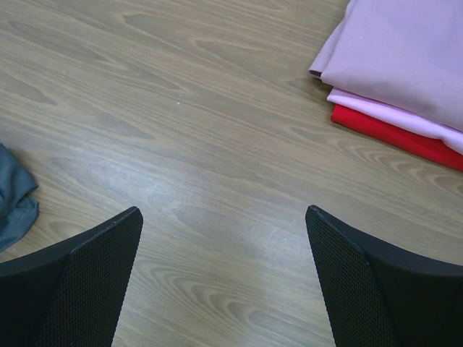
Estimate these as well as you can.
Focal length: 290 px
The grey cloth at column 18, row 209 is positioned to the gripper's left.
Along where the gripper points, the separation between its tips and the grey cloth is 3.6 inches.
